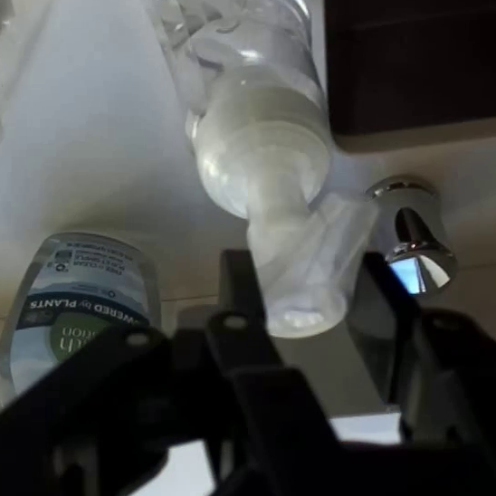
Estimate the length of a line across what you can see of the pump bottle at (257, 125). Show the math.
Actual span ≈ 4.5 cm
Endpoints: (192, 149), (326, 101)
Apparent span = √((326 - 192)² + (149 - 101)²) = 142 px
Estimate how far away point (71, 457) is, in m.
0.09
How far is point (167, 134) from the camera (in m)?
0.37
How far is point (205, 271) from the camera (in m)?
0.43
